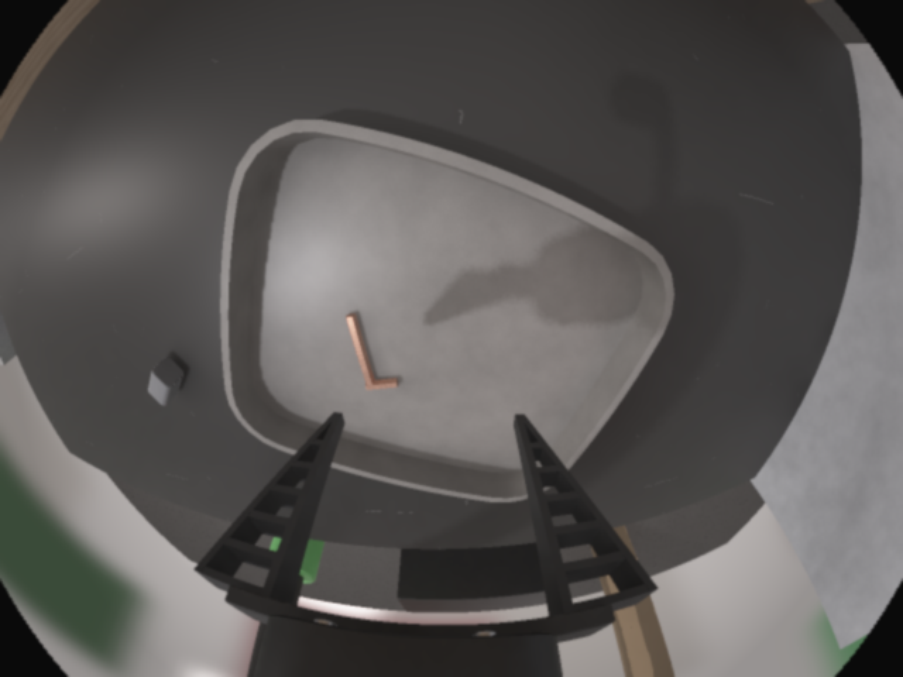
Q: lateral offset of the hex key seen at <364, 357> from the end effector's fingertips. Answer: 4.4 cm to the left
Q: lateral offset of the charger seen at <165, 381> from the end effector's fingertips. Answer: 23.1 cm to the left
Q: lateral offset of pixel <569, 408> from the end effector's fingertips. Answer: 10.1 cm to the right
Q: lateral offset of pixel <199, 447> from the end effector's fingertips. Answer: 26.8 cm to the left
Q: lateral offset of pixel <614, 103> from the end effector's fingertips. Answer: 10.6 cm to the right
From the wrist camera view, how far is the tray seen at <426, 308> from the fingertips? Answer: 7.5 cm
